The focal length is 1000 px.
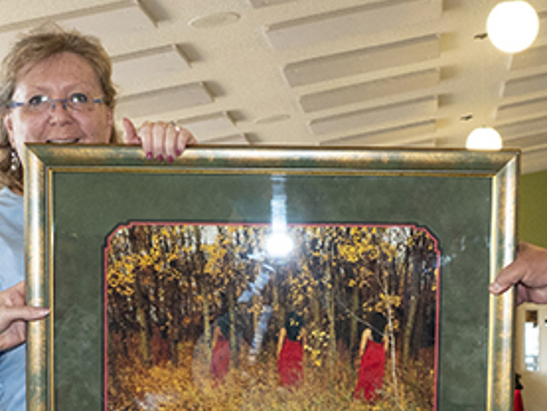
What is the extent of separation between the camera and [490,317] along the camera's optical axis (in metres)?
1.55

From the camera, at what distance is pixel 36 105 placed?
179 cm

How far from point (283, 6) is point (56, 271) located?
5.59m

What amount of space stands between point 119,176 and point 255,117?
26.4 ft

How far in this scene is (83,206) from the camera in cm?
162

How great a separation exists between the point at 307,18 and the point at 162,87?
145 centimetres

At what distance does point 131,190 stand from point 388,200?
1.34ft

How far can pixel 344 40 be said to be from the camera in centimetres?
797

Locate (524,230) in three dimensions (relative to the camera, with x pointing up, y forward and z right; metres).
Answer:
(-0.39, 15.54, 3.95)

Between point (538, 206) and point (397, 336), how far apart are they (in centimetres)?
1507

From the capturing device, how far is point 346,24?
7471 mm

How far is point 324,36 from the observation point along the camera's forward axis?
763 centimetres

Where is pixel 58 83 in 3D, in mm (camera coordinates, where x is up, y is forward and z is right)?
(208, 1792, -370)

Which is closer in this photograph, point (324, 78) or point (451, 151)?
point (451, 151)

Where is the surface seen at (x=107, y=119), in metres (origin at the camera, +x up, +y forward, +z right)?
(0.15, 1.86, -0.30)

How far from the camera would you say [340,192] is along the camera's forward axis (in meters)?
1.58

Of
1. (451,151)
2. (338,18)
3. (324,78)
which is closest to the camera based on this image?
(451,151)

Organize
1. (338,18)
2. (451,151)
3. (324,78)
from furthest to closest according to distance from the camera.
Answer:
(324,78) > (338,18) > (451,151)

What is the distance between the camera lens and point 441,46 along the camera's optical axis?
8.90m

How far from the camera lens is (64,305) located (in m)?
1.61

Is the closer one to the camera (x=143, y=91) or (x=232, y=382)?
(x=232, y=382)

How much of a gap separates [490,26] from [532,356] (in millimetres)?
10561

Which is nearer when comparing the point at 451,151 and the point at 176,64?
the point at 451,151
